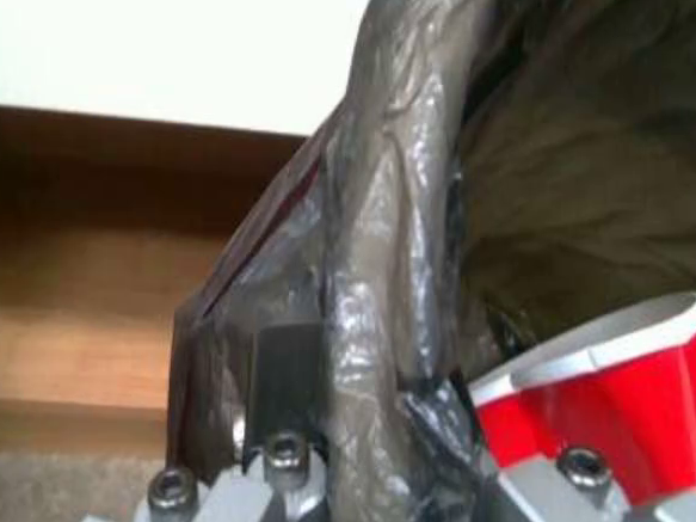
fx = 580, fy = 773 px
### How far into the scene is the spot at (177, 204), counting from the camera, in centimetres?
About 67.2 centimetres

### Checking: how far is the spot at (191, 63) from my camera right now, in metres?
About 0.334 metres

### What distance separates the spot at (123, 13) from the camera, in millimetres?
About 311 millimetres

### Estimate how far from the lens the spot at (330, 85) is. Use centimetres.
About 35.2 centimetres

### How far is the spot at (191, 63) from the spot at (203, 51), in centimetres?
About 1.0 centimetres

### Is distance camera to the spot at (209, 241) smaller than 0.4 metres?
No

